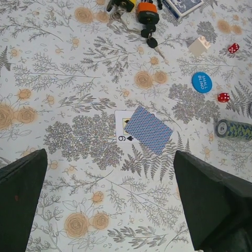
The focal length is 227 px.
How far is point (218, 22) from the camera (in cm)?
56.8
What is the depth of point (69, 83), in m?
0.42
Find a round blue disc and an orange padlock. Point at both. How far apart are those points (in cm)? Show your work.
Round blue disc: at (203, 82), depth ≈ 50.2 cm
Orange padlock: at (148, 11), depth ≈ 48.1 cm
Gap across the image ≈ 19.3 cm
Depth gap = 50.2 - 48.1 = 2.1 cm
Straight-line distance = sqrt(gap across the image^2 + depth gap^2) = sqrt(19.3^2 + 2.1^2) = 19.4 cm
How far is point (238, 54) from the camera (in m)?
0.56
